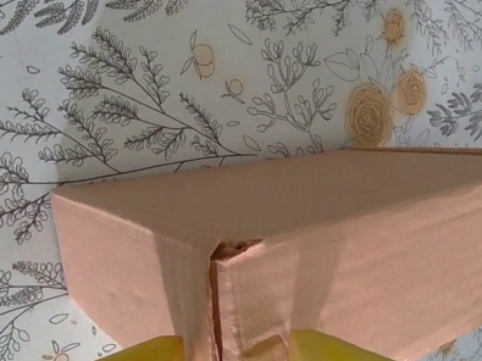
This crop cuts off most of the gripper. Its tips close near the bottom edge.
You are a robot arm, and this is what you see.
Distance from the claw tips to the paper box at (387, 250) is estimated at 4.5 centimetres.
